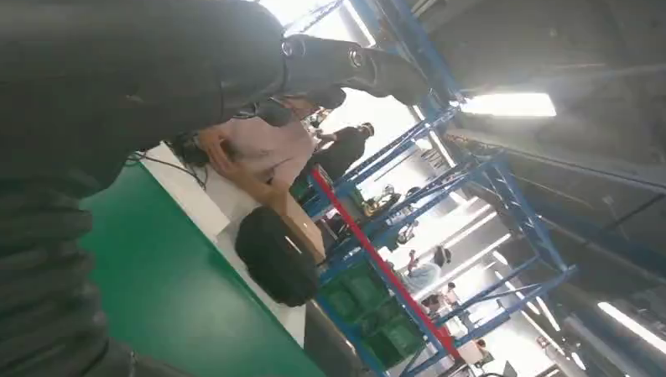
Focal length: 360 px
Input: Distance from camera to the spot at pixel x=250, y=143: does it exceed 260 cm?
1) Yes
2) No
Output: 2
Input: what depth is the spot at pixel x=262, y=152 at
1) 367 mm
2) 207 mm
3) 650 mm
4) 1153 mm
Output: 4
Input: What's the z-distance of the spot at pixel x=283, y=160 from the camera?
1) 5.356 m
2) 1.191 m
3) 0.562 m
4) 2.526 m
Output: 2
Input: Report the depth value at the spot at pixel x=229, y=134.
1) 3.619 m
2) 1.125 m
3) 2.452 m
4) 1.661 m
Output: 2
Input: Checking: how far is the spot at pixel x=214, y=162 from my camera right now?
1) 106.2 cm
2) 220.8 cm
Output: 1
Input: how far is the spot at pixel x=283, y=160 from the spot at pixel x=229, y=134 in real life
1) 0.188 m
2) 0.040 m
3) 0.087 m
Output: 1
